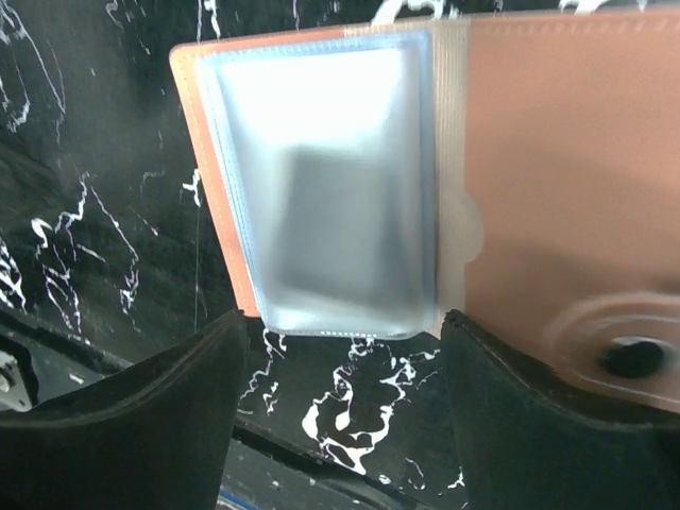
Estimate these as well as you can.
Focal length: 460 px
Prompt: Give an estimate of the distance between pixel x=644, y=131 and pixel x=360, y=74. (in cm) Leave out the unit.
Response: 6.9

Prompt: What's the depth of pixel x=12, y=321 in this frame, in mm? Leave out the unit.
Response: 295

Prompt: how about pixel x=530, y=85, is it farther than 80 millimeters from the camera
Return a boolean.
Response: true

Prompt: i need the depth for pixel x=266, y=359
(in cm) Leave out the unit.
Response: 21.9

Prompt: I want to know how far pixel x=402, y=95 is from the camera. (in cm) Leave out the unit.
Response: 12.4

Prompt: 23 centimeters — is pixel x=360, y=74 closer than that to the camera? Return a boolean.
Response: true

